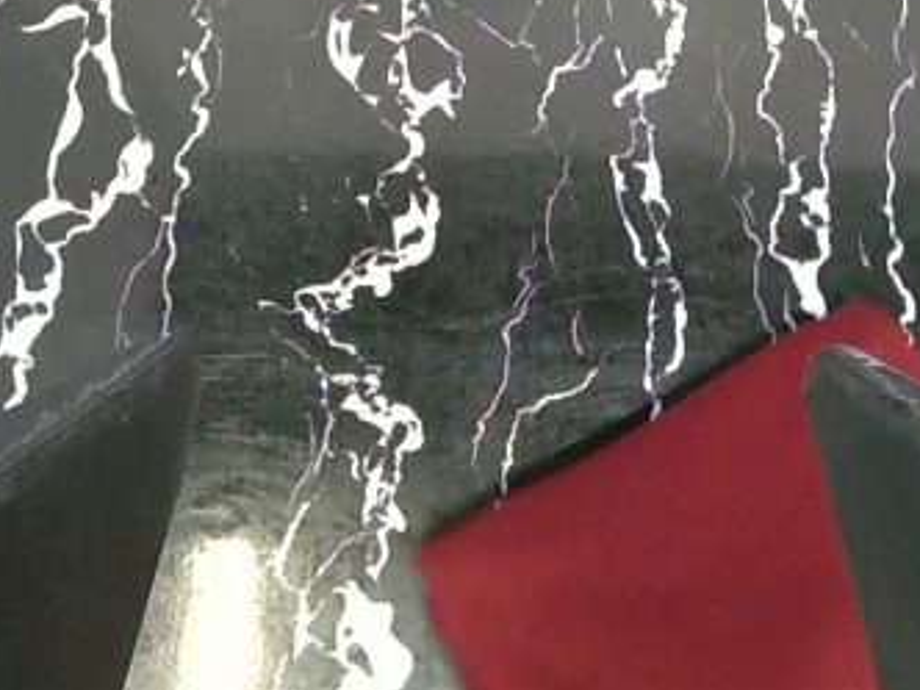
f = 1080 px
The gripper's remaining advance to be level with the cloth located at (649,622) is 5.5 cm.
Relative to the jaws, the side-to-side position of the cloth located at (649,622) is 4.8 cm right.
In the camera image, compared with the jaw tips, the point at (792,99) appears higher.
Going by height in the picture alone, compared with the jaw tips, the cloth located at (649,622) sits lower.
